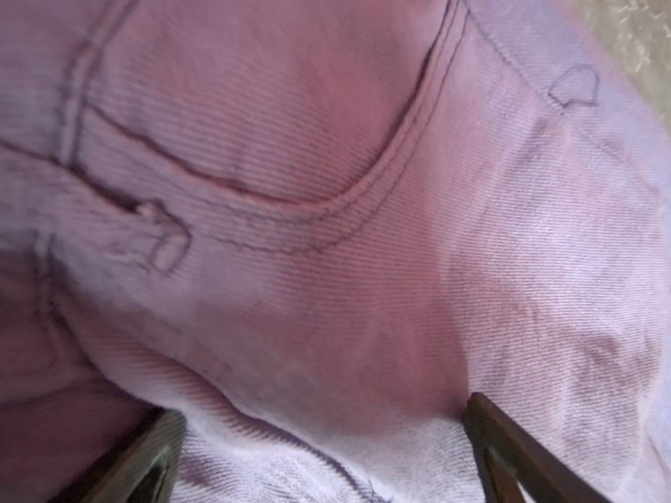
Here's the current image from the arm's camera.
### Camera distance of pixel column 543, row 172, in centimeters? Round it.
11 cm

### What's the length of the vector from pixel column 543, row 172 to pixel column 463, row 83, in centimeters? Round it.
5 cm

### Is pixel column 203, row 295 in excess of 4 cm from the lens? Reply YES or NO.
YES

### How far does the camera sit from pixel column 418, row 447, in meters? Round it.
0.10 m

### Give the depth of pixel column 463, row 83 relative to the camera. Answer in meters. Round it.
0.10 m

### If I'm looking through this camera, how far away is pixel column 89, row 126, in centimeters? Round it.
6 cm

